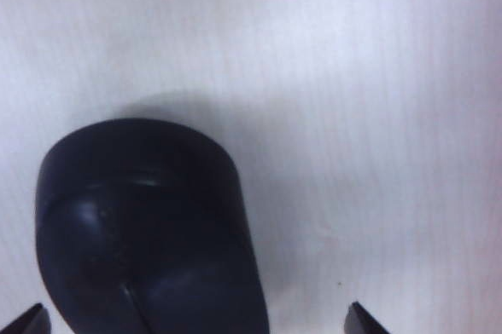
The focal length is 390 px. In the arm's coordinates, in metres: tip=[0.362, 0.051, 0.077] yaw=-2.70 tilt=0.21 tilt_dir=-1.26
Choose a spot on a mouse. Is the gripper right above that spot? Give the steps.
Mouse: pixel (148, 241)
Where the gripper would land: (200, 285)
Offset right in the image ≈ -0.012 m
Offset up in the image ≈ 0.014 m
Image right, in the arm's axes = (cos(yaw), sin(yaw)) = (cos(-2.70), sin(-2.70)) = (-0.904, -0.427)
Image up, in the arm's axes = (-sin(yaw), cos(yaw)) = (0.427, -0.904)
Move = offset right * image right + offset up * image up = -0.012 * (-0.904, -0.427) + 0.014 * (0.427, -0.904) = (0.017, -0.008) m
New position = tip + move = (0.362, 0.051) + (0.017, -0.008) = (0.379, 0.043) m
Length of the move = sqrt(0.017^2 + (-0.008)^2) = 0.019 m
Lined up (within 0.02 m)? 0.019 < 0.02, so yes
